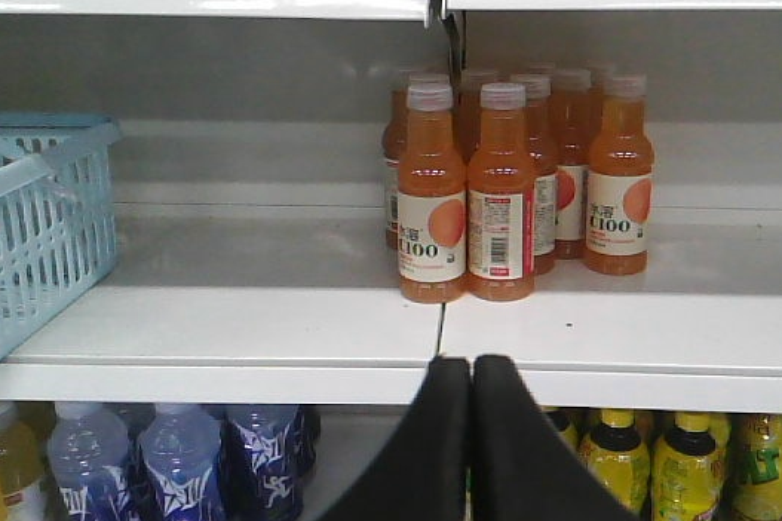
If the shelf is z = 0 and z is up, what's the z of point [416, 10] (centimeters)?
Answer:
approx. 27.0 centimetres
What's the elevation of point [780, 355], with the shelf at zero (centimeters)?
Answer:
approx. 0.0 centimetres
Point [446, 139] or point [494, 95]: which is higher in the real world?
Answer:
point [494, 95]
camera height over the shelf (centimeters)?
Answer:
approx. 30.9 centimetres
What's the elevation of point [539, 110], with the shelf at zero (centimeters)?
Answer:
approx. 16.6 centimetres
